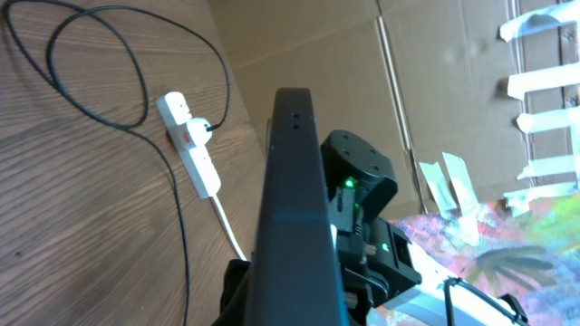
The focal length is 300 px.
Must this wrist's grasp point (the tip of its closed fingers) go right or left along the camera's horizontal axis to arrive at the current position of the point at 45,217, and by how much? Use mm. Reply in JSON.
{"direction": "left", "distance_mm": 259}

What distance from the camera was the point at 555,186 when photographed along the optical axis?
2.745ft

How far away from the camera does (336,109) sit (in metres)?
0.873

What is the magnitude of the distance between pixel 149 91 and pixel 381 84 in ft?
1.974

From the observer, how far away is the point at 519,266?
0.946 metres

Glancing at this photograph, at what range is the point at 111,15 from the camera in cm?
47.3

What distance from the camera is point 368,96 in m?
0.844

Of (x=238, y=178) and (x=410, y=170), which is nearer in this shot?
(x=238, y=178)

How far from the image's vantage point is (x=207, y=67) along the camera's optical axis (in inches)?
29.34

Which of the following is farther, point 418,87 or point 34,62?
point 418,87

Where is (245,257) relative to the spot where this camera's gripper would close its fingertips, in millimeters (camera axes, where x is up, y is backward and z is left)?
(-184, -586, 105)

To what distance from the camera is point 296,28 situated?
32.21 inches

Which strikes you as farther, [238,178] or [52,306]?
[238,178]

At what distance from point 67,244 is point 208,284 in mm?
268

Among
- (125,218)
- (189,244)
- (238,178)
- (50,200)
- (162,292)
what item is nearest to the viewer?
(50,200)

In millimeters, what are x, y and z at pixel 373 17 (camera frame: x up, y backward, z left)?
(387, -774, -220)

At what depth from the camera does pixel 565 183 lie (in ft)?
2.724

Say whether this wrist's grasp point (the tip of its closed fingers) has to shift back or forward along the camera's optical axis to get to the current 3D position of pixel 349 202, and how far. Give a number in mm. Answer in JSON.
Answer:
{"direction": "forward", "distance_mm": 123}

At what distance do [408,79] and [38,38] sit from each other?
78.2cm

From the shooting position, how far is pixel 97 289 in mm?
341

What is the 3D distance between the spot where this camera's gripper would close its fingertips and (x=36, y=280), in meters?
0.326

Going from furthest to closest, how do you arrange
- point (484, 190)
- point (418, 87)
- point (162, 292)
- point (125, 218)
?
1. point (484, 190)
2. point (418, 87)
3. point (162, 292)
4. point (125, 218)

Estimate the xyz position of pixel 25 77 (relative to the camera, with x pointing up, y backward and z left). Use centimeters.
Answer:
(9.6, -32.6, 29.6)

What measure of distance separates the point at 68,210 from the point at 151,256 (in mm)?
136

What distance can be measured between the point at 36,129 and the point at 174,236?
9.57 inches

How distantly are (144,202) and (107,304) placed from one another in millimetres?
145

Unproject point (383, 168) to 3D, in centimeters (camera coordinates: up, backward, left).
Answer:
(-0.4, -23.7, -7.5)
